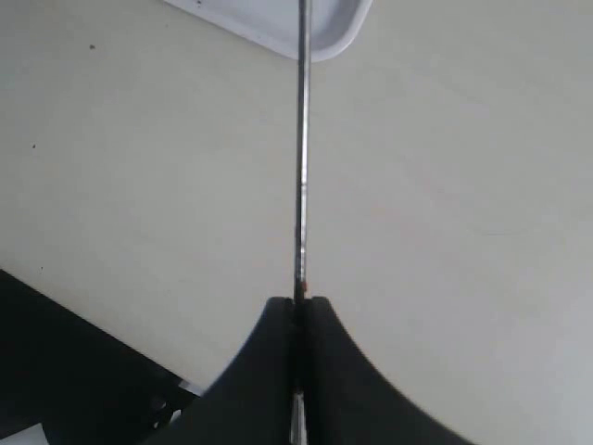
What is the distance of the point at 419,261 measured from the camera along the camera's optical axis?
296mm

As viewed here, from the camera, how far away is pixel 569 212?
0.936ft

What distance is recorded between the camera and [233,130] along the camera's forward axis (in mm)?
296

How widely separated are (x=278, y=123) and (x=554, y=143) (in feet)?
0.558

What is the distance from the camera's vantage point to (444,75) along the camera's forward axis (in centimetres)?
28.2

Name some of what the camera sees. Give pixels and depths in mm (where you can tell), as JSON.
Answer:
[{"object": "metal skewer", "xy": [302, 167]}, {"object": "tray", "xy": [324, 38], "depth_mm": 282}]

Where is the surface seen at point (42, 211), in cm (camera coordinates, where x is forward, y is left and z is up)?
(31.3, 17.2, -0.5)

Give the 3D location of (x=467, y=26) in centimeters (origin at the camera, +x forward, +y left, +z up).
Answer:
(27.8, -10.4, 10.7)

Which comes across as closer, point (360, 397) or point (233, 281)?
point (360, 397)

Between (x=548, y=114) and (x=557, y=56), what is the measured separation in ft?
0.113

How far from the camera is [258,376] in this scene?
0.079m

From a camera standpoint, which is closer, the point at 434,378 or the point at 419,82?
the point at 419,82

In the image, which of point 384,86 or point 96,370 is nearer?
point 384,86

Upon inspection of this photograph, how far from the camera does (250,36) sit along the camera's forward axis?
0.281m

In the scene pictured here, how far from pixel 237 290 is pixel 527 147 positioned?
205 millimetres

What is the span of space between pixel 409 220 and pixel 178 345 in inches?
7.00

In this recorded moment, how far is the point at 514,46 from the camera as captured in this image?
0.908 feet

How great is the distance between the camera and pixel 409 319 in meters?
0.301
